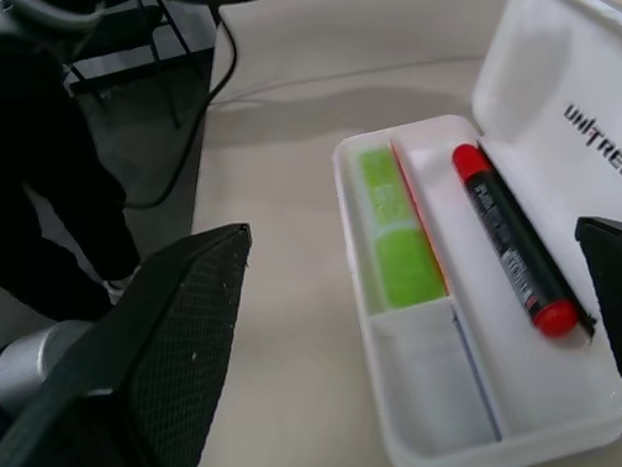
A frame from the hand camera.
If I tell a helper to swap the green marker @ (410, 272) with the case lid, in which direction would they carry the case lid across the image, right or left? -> left
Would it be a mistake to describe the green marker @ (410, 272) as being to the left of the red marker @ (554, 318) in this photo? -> no
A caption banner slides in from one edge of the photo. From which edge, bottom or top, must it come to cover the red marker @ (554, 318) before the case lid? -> bottom
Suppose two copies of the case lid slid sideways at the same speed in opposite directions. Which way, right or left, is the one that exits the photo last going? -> left
